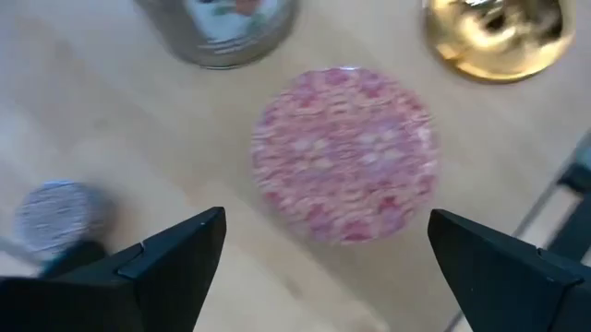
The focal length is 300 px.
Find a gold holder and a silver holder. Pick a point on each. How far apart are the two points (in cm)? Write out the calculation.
Gold holder: at (493, 37), depth: about 14.2 cm
Silver holder: at (222, 33), depth: about 12.6 cm
Offset across the image: about 12.7 cm
Depth offset = 14.2 - 12.6 = 1.6 cm
Total distance = sqrt(offset across the image^2 + depth offset^2) = sqrt(12.7^2 + 1.6^2) = 12.8 cm
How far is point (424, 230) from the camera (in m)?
0.272
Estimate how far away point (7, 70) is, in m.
0.320
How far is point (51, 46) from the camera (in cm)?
32.4
